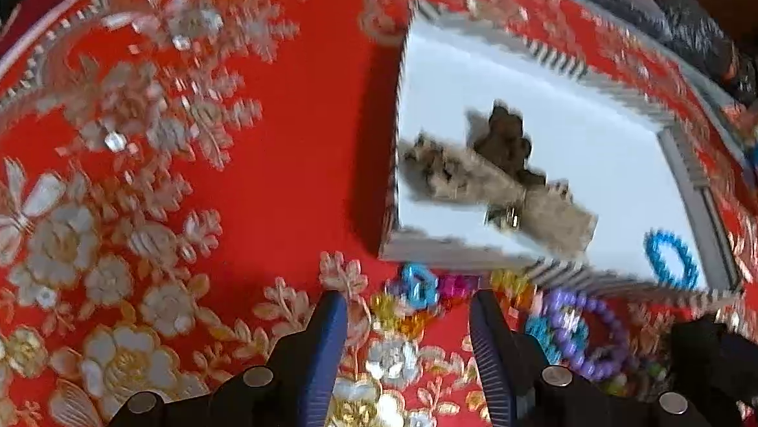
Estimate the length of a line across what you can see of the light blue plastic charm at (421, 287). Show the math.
Real size ~ 2.5 cm
Opposite edges: (415, 263), (427, 308)
Apparent size = sqrt((427 - 415)**2 + (308 - 263)**2) = 47 px
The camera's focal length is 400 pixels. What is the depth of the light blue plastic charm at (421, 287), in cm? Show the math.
Depth = focal length * real size / apparent size = 400 * 2.5 / 47 = 21.3 cm
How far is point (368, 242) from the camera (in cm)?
21.8
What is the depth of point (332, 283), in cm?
19.7
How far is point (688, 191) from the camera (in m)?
0.353
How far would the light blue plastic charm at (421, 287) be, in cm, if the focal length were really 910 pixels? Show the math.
Depth = focal length * real size / apparent size = 910 * 2.5 / 47 = 48.4 cm
